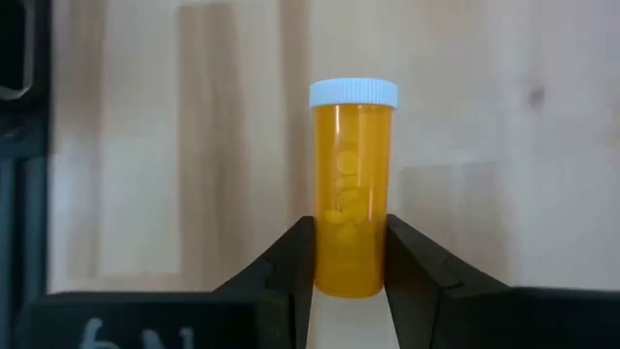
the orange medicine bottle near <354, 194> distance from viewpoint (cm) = 8.9
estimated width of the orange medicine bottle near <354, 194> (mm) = 21
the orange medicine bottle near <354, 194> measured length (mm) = 56
